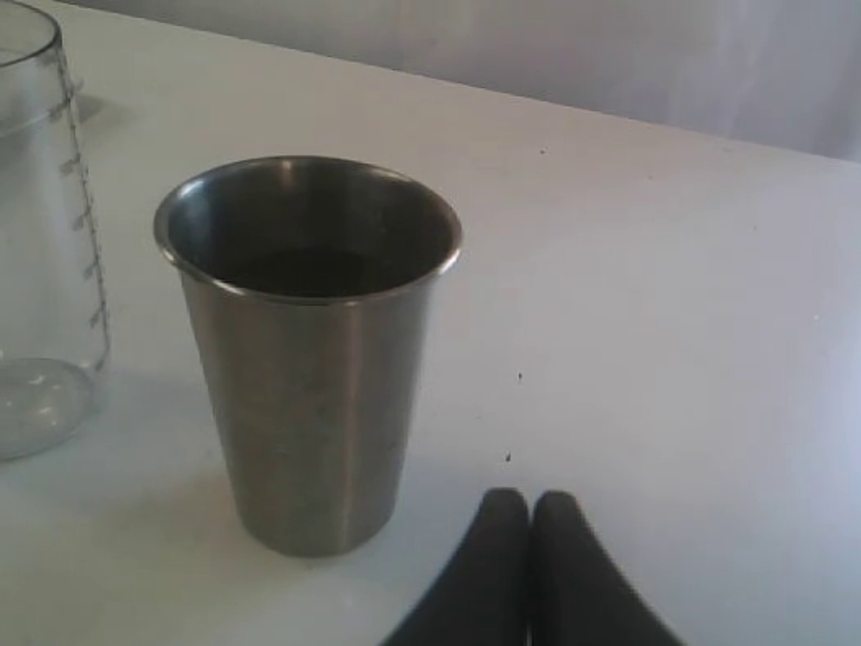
Always grabbing the leftmost remaining item in view, which of the steel tumbler at (313, 344) or the measuring cup at (41, 246) gets picked second?

The steel tumbler

Mirror this picture across its vertical midline: is the measuring cup at (41, 246) now left or right of centre?

Right

To line up the gripper with the steel tumbler at (313, 344), which way, left or right, should the steel tumbler at (313, 344) be moved in the camera's view?

Right

